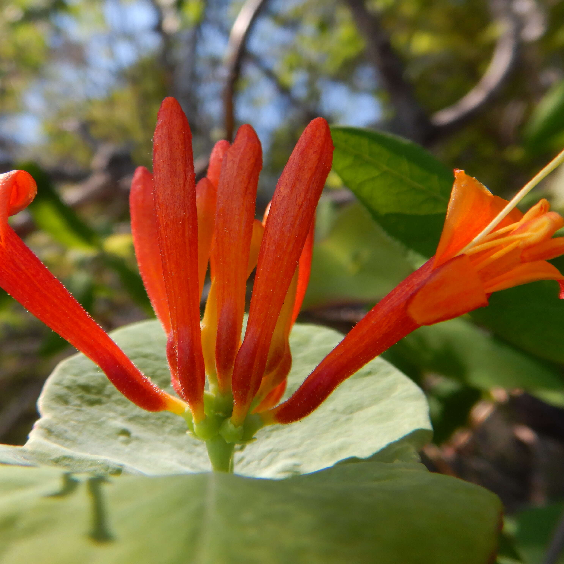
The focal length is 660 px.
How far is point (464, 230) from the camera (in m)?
0.048
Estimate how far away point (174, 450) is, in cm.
5.6
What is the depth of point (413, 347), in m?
0.077
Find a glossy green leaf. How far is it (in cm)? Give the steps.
Pixel: (166, 443)
Edge pixels: (36, 422), (425, 412)
Apparent size = √((425 - 36)² + (422 - 412)²) = 389 px
Actual size ≈ 3.3 cm
Depth = focal length × actual size / apparent size = 660 × 3.3 / 389 = 5.6 cm
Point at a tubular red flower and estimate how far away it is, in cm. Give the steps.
Pixel: (178, 248)
Edge pixels: (168, 98), (196, 419)
Apparent size = √((196 - 168)² + (419 - 98)²) = 322 px
Actual size ≈ 2.5 cm
Depth = focal length × actual size / apparent size = 660 × 2.5 / 322 = 5.1 cm
